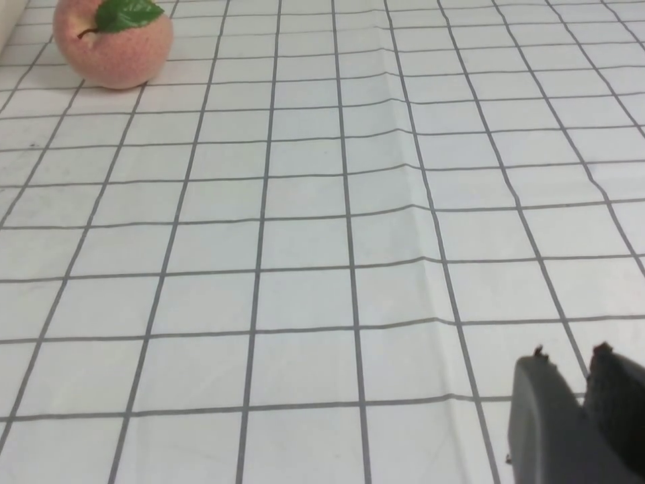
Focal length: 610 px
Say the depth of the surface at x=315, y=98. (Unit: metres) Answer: roughly 0.437 metres
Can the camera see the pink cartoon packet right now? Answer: no
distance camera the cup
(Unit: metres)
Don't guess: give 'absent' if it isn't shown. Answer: absent
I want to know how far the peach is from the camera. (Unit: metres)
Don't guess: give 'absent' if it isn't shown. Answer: roughly 0.414 metres
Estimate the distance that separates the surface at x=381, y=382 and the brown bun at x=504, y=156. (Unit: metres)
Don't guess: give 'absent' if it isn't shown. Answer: absent
